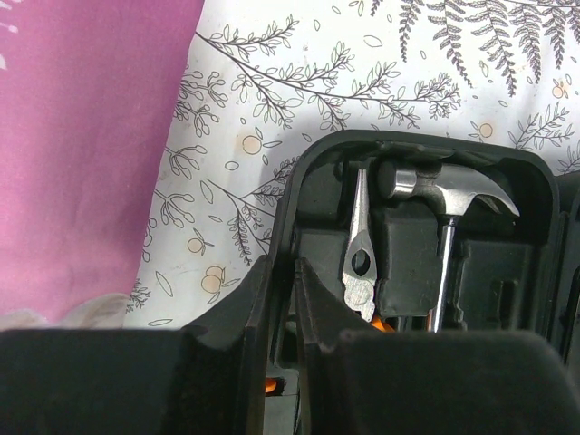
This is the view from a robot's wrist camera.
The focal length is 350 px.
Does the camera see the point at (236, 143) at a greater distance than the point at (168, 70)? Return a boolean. true
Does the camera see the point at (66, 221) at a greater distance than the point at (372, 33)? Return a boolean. false
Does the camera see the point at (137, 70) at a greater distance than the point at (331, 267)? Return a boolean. false
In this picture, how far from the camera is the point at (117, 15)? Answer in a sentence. The depth is 11.4 cm.
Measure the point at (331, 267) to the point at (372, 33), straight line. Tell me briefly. Roughly 12.0 cm.
